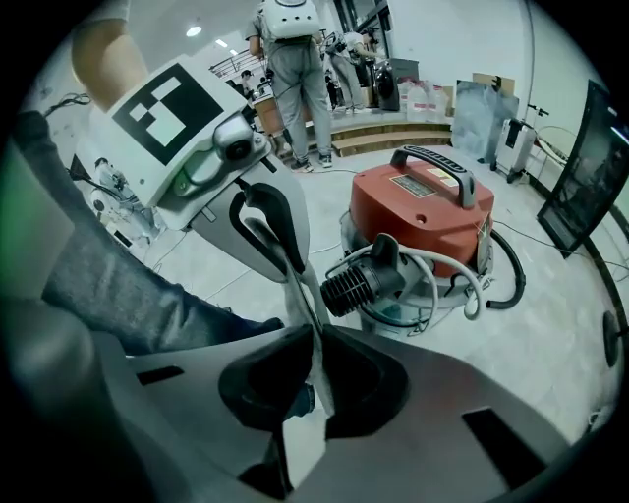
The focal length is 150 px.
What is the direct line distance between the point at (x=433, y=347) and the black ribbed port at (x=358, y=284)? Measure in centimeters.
About 50.2 centimeters
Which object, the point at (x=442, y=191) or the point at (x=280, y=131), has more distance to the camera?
The point at (x=280, y=131)
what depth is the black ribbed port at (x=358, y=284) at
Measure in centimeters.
About 15.9 centimeters
